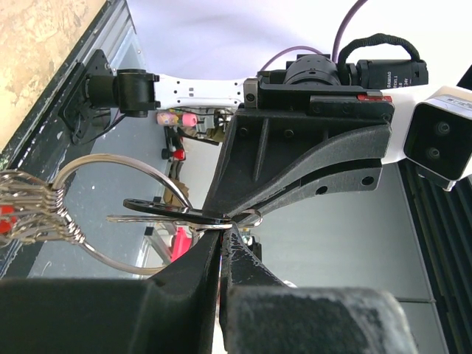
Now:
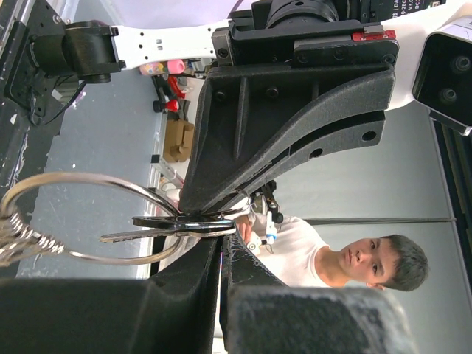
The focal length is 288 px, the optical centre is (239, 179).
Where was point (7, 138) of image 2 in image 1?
[50, 149]
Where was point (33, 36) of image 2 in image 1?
[90, 74]
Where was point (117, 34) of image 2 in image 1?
[158, 80]
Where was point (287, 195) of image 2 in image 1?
[270, 263]
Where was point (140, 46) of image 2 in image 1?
[175, 91]
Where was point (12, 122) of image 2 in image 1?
[58, 138]
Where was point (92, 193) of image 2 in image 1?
[102, 217]
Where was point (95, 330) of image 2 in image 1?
on the gripper
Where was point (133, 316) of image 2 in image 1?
on the gripper
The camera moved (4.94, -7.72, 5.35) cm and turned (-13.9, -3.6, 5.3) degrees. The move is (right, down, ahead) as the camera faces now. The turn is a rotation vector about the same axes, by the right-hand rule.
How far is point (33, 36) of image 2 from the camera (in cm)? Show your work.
Match in image 1: (90, 74)
Lens distortion: small
Corrected for the turn = (90, 74) rotated by (13.9, 3.6, -5.3) degrees = (83, 6)
Disparity in x = 83 - 33 = 50 px
Pixels from centre = 83 - 239 = -156 px
Depth = (focal length × move right - pixels from centre × move ahead) / disparity = (288 × 4.94 - (-156) × 5.35) / 50 = (1422.72 - (-834.6)) / 50 = 2257.32 / 50 = 45.1 cm
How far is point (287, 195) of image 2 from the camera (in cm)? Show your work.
Match in image 1: (270, 263)
Lens distortion: small
Corrected for the turn = (270, 263) rotated by (13.9, 3.6, -5.3) degrees = (291, 187)
Disparity in y = 187 - 195 = -8 px, too small to triangulate
Depth by eye ≈ 303.2 cm
